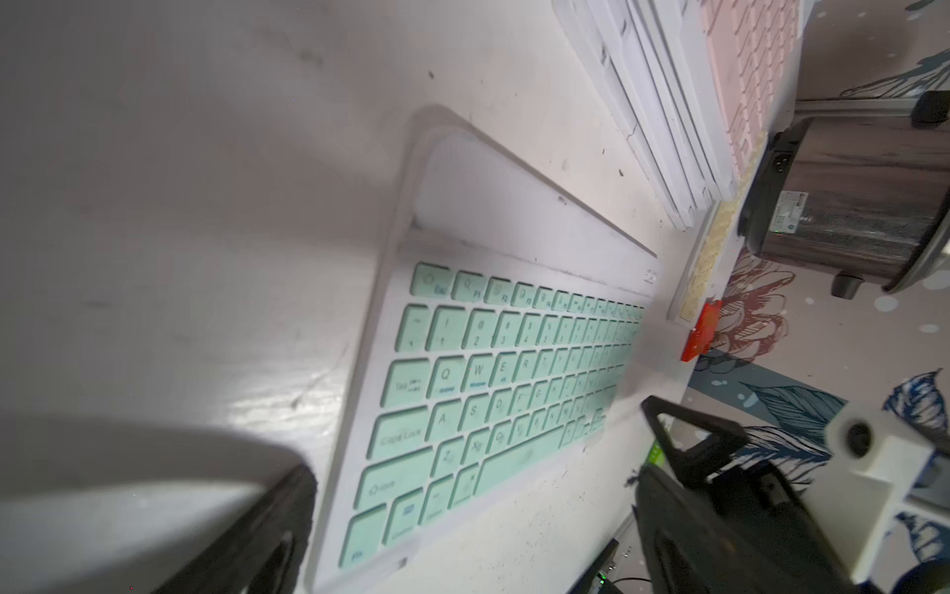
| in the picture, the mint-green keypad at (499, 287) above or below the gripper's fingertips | above |
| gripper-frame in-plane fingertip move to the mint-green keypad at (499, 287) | right: 1.0 centimetres, then up: 3.0 centimetres |
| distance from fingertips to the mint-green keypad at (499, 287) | 6.4 centimetres |
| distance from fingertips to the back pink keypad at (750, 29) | 23.1 centimetres |
